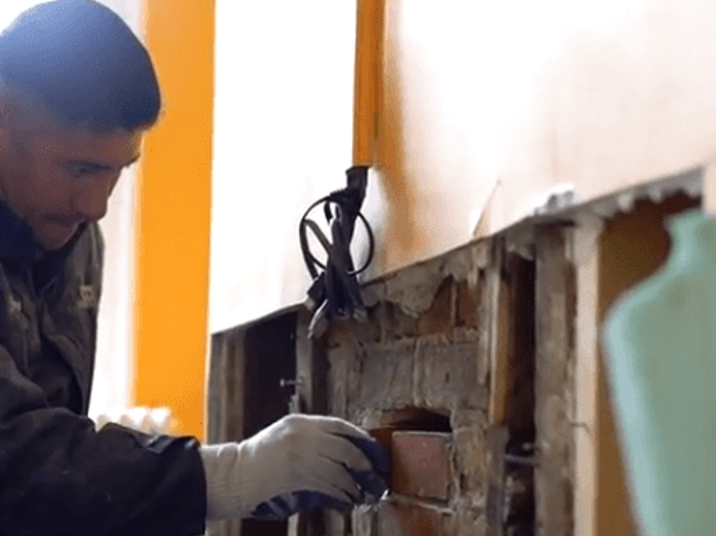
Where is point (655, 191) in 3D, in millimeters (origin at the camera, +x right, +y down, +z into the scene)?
(207, -54, 878)

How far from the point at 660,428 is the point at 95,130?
1.01 meters

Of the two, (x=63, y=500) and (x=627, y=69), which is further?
(x=63, y=500)

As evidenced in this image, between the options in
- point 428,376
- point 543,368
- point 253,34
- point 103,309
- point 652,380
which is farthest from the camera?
point 103,309

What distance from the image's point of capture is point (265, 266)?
2010mm

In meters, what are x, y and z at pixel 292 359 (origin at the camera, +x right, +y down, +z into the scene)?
(-0.11, 0.16, 2.13)

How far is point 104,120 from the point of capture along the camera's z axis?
55.8 inches

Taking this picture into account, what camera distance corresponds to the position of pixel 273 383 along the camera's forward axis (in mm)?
2184

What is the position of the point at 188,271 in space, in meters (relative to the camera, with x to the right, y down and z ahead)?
(-0.44, 0.01, 3.14)

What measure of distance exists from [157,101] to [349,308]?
1.12ft

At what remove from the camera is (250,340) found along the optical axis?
220 centimetres

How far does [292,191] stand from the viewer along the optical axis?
188 centimetres

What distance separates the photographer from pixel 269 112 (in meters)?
2.11

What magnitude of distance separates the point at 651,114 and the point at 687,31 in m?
0.06

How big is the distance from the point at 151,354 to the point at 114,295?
7.4 inches

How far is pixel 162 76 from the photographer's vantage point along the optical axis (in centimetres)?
311

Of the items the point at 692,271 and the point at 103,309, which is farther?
the point at 103,309

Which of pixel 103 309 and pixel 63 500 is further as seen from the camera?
pixel 103 309

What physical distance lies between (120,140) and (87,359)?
0.35 metres

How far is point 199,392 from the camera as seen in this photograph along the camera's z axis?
10.3 feet

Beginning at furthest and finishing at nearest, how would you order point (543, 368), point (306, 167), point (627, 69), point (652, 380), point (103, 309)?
point (103, 309), point (306, 167), point (543, 368), point (627, 69), point (652, 380)

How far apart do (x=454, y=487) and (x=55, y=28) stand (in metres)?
0.70

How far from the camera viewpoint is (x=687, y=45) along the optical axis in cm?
82
